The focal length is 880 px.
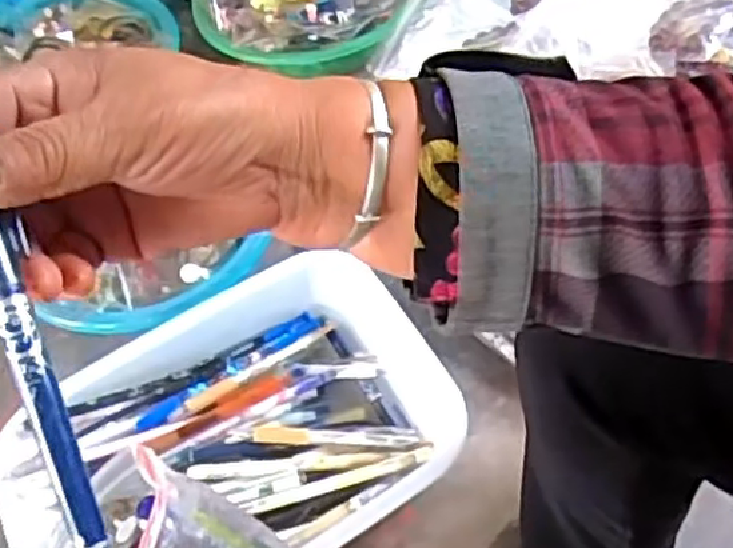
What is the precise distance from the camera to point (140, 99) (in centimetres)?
27.9

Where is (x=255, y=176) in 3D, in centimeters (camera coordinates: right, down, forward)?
(-3.8, -3.4, 30.8)

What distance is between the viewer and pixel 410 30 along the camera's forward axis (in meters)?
0.834

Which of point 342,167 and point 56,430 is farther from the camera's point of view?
point 342,167

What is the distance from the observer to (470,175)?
1.020ft

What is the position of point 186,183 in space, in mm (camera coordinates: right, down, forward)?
(-58, -30, 294)

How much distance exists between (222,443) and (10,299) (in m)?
0.396

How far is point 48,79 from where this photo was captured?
0.291m

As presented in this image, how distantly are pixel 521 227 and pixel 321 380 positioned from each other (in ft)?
1.262

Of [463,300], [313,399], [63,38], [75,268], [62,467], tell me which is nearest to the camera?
[62,467]

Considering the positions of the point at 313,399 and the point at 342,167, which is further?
the point at 313,399

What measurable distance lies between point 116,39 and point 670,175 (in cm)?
69.6

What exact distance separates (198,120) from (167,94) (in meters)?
0.013

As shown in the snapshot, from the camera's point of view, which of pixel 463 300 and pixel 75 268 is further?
pixel 463 300

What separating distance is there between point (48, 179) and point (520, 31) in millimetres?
572

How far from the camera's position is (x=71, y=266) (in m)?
0.294

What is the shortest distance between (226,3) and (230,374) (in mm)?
406

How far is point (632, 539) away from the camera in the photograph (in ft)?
1.813

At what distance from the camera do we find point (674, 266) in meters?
0.323

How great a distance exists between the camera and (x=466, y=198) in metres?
0.313

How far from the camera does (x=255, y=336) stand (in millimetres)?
700

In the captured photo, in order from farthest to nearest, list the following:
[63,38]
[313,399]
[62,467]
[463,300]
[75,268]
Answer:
1. [63,38]
2. [313,399]
3. [463,300]
4. [75,268]
5. [62,467]

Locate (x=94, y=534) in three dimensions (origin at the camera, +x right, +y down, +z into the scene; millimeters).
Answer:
(-75, 72, 262)
